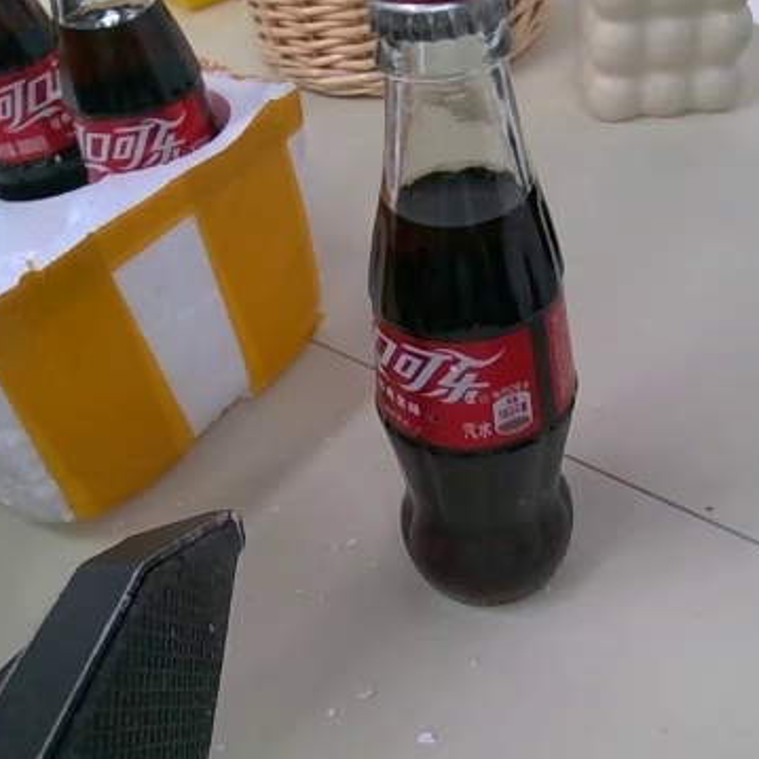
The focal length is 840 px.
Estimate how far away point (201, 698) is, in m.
0.083
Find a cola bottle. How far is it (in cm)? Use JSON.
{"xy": [478, 381], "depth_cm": 20.5}
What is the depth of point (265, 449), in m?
0.335
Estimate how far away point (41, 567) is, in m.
0.305
